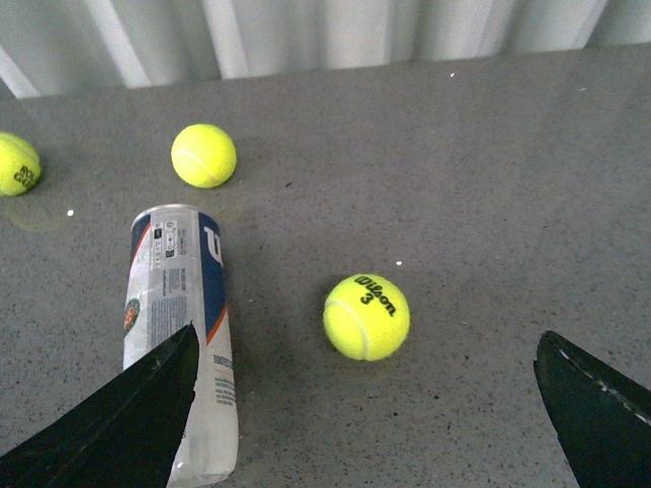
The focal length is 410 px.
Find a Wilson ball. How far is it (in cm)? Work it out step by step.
Pixel: (366, 316)
Opposite edges: (322, 317), (410, 317)
Span in pixels = 410 - 322 = 88 px
True span ≈ 6.8 cm
Depth = focal length · true span / span in pixels = 410 · 6.8 / 88 = 31.7 cm
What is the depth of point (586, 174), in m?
0.45
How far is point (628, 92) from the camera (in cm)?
54.1
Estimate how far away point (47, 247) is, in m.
0.42
